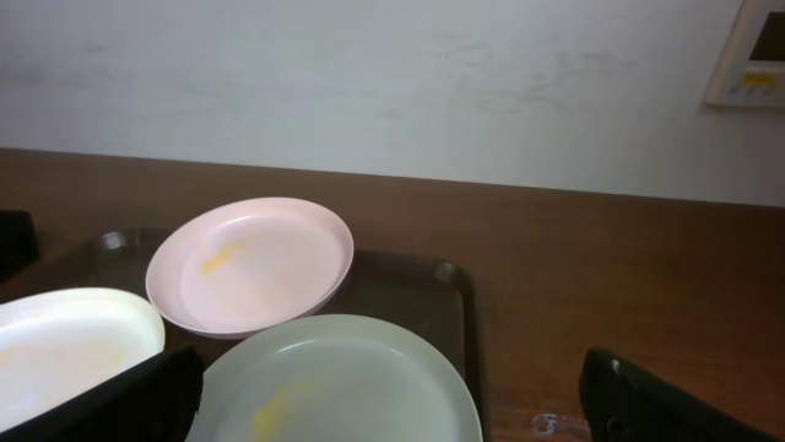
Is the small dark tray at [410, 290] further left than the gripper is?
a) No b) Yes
a
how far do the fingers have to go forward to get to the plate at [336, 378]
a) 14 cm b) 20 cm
a
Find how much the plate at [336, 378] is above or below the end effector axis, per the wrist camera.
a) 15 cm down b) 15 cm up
a
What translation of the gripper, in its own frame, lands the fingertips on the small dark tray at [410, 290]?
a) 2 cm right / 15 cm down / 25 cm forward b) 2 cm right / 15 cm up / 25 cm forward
a
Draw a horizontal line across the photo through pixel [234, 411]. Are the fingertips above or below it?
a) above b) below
a
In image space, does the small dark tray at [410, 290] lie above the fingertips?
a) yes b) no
a
